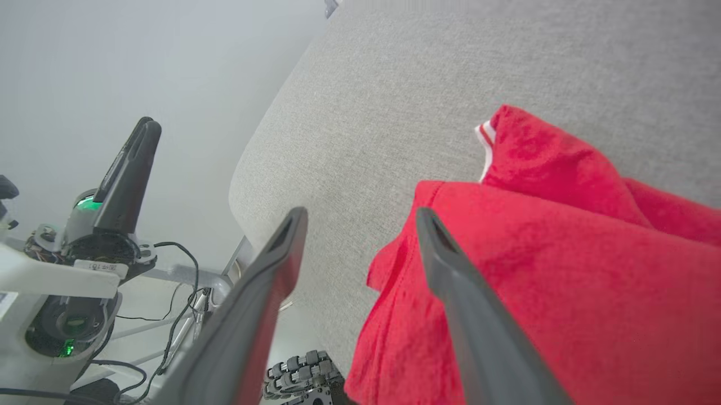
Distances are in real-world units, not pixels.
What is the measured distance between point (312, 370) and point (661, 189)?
1.661 feet

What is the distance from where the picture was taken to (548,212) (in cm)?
12.8

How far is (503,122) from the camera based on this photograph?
148 millimetres

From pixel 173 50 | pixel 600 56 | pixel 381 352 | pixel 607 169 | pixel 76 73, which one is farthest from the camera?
pixel 173 50

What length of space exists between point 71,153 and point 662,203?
964 millimetres

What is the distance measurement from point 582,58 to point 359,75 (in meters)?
0.236

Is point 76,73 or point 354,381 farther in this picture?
point 76,73

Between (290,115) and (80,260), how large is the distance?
0.324 m

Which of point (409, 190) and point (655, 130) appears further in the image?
point (409, 190)

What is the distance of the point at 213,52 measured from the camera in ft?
2.381

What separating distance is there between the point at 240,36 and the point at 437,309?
868mm

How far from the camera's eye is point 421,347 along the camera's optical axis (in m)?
0.147

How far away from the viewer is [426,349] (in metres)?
0.146

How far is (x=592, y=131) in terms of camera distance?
163 mm

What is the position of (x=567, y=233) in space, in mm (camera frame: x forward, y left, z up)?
(122, -94, -16)

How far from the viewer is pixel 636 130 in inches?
5.88

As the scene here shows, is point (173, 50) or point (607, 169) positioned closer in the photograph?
point (607, 169)

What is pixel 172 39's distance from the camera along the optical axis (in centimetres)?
66.4

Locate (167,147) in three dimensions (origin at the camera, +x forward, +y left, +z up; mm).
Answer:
(739, 517, 139)

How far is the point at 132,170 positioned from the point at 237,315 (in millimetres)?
191

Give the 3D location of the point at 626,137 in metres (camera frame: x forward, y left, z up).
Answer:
(0.151, -0.153, 0.035)

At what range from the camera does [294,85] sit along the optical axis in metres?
0.493

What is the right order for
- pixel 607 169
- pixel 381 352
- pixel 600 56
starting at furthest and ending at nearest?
pixel 600 56
pixel 381 352
pixel 607 169
